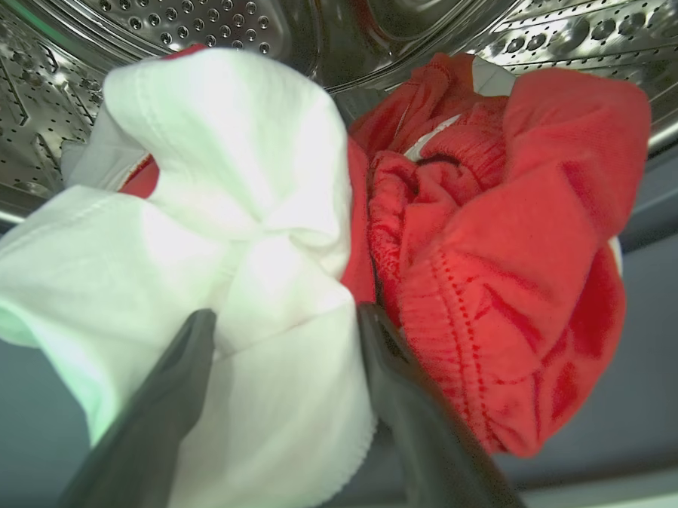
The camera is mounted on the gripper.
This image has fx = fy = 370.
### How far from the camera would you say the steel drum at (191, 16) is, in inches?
about 10.5 inches

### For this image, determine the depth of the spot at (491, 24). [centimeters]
about 29.0 centimeters

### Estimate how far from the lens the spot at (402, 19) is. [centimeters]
about 29.1 centimeters

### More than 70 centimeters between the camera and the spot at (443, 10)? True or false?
false

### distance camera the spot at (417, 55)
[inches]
about 12.2 inches

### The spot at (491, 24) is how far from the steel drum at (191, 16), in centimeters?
about 23.0 centimeters

